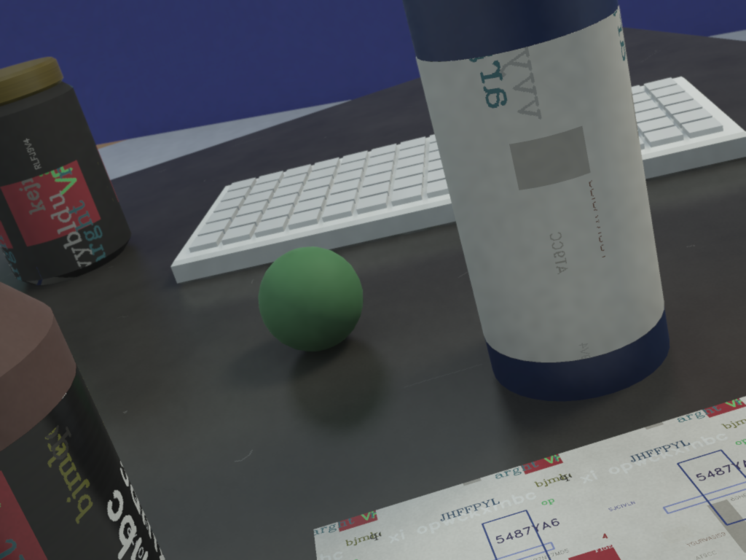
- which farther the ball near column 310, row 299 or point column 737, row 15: point column 737, row 15
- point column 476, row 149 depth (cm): 26.3
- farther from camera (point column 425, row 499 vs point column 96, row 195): point column 96, row 195
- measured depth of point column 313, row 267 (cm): 35.0
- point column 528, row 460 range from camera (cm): 26.8
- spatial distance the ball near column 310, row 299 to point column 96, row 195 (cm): 25.3
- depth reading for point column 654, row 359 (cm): 29.2
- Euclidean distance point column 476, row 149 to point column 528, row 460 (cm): 9.4
